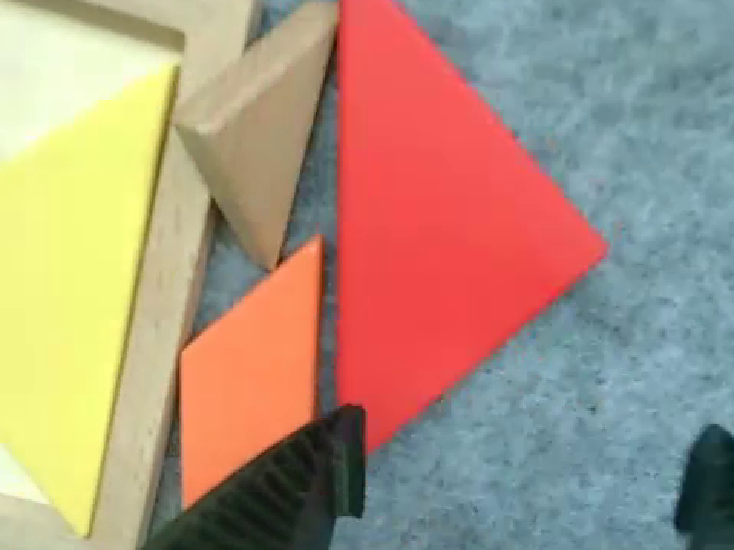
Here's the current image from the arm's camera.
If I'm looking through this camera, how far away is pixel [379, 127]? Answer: 12 cm.
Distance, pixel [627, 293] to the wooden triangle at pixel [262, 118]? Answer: 7 cm.
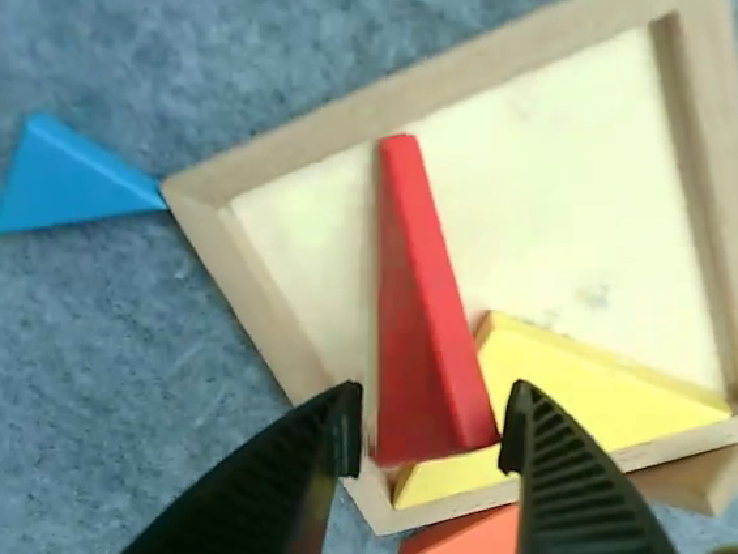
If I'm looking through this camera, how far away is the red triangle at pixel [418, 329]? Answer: 12 cm.
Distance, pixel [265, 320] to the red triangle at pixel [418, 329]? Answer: 4 cm.
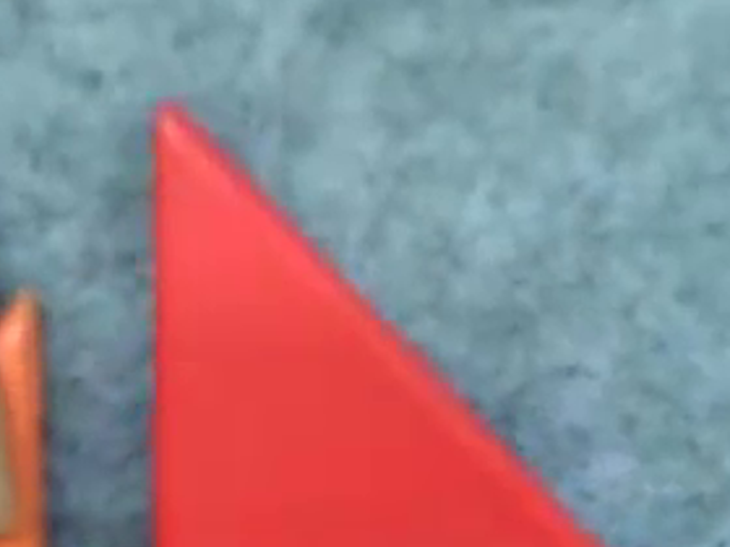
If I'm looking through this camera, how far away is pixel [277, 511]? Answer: 10 cm.
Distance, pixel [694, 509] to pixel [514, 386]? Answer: 2 cm.
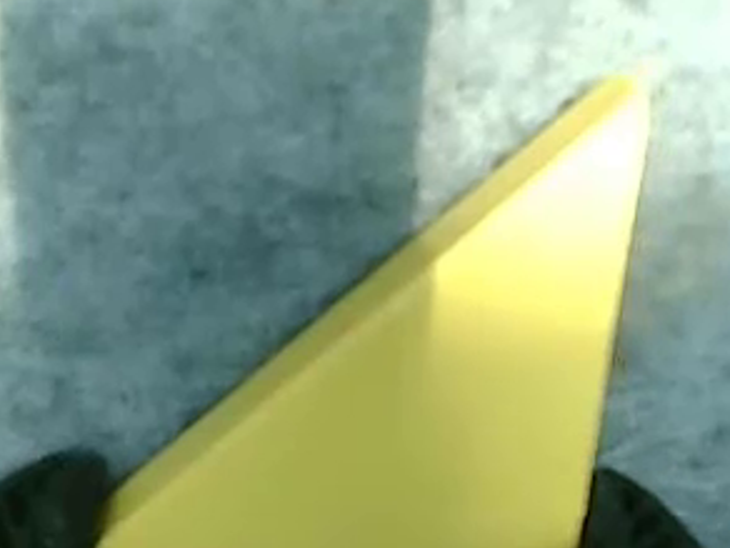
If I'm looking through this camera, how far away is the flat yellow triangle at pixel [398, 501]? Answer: 10 cm.
